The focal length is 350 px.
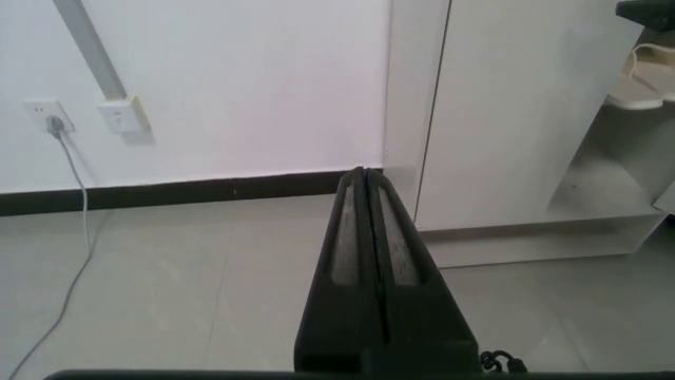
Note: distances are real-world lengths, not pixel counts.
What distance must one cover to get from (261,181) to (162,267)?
0.293 meters

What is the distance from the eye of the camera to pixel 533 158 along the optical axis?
54.0cm

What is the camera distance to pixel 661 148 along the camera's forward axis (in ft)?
2.051

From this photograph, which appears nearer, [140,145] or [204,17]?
[204,17]

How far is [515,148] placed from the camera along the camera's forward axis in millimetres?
522

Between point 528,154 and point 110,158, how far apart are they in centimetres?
85.9

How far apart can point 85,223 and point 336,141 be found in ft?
2.100

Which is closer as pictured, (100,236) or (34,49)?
(34,49)

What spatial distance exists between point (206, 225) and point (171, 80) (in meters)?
0.339

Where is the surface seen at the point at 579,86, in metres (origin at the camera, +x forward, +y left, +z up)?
(0.460, -0.329, 0.147)

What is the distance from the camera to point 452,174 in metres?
0.546

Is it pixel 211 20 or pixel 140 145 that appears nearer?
pixel 211 20

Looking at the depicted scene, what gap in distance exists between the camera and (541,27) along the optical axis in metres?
0.403

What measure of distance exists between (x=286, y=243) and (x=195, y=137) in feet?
1.025

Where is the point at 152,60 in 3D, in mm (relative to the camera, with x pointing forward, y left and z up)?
(658, 352, 258)

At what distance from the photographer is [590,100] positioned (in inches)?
18.74

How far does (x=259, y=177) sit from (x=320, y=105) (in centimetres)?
24.1

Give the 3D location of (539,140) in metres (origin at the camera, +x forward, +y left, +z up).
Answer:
(0.517, -0.307, 0.082)

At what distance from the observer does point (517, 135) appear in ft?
1.662

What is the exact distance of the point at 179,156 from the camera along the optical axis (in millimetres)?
798

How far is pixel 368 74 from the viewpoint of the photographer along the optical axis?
702 mm
